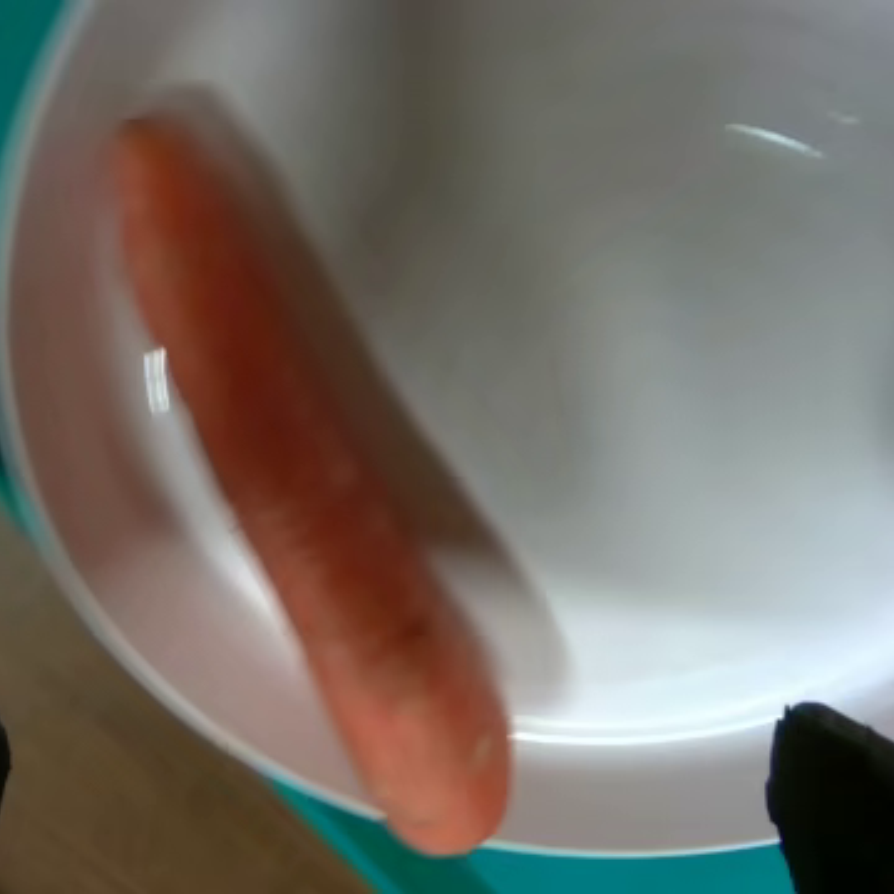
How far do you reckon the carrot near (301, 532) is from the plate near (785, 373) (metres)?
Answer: Looks like 0.080 metres.
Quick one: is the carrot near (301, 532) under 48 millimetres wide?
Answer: Yes
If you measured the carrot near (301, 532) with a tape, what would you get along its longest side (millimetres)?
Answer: I'd guess 129 millimetres.
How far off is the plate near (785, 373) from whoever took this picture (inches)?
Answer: The plate near (785, 373) sits about 5.0 inches away.
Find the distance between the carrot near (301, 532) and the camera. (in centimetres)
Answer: Close to 12.2 centimetres.
